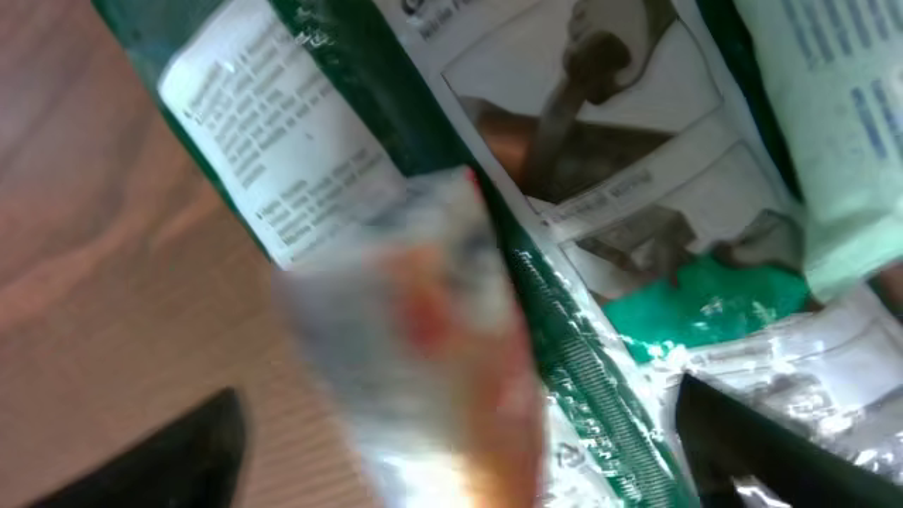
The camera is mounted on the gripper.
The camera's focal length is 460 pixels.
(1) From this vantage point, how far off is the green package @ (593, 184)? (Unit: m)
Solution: approximately 0.099 m
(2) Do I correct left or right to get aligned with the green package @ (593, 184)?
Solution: right
